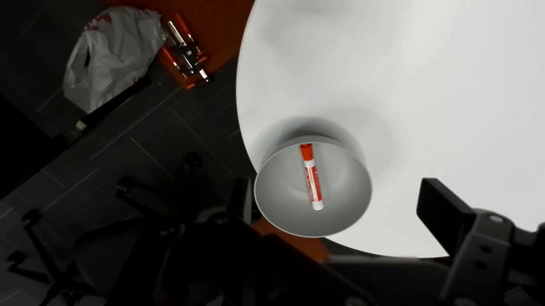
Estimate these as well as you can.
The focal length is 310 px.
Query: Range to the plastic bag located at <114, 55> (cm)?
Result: 91.7 cm
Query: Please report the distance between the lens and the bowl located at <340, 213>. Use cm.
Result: 50.7 cm
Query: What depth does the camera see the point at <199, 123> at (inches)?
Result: 50.4 in
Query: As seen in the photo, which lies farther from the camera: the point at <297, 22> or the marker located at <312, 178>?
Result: The marker located at <312, 178>
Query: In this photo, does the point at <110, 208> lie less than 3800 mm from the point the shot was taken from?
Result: Yep
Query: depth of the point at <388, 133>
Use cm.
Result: 47.1 cm
